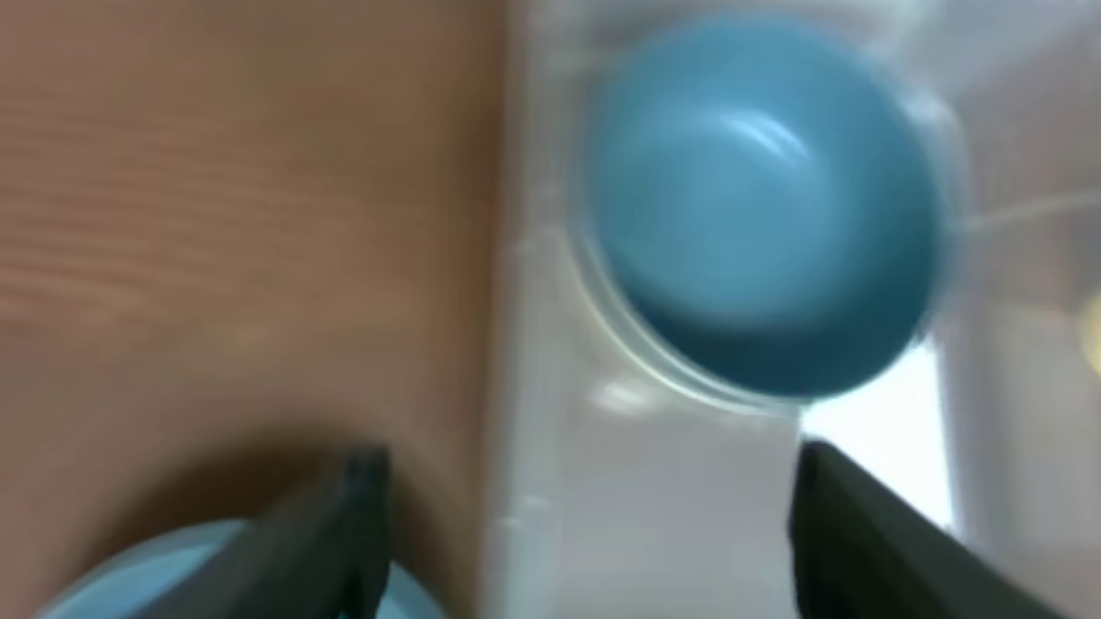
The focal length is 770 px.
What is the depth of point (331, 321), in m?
0.351
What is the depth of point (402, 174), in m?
0.378
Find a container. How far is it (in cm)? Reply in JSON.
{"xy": [1019, 27], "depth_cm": 36.6}
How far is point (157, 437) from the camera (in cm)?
32.3
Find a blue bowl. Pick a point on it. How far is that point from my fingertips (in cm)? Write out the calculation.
Where the fingertips would meet: pixel (563, 479), depth ≈ 9.5 cm
Blue bowl: pixel (760, 183), depth ≈ 38.0 cm
Forward = object depth - fingertip depth = 38.0 - 9.5 = 28.5 cm
Right of the fingertips ≈ 9.4 cm
Down from the fingertips ≈ -4.5 cm
Distance = sqrt(forward^2 + right^2 + down^2) = sqrt(28.5^2 + 9.4^2 + (-4.5)^2) = 30.3 cm
